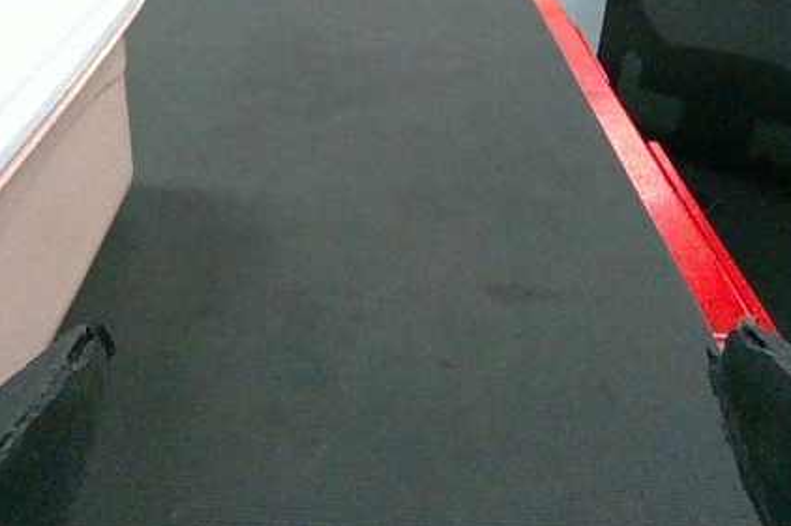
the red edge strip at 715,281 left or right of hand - Right
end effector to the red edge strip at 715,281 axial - 11.4 in
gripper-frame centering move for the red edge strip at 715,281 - Right 8.5 in; down 8.4 in
